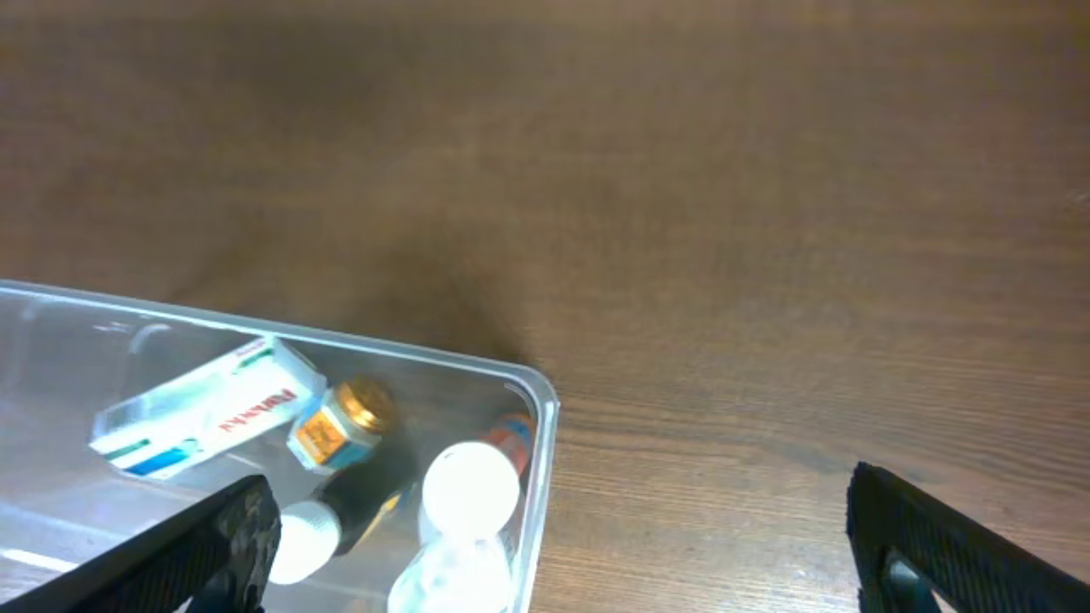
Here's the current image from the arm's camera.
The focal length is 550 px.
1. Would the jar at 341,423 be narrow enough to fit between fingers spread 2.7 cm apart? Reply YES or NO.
NO
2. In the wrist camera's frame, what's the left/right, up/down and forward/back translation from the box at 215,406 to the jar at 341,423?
right 7.3 cm / down 0.9 cm / back 0.3 cm
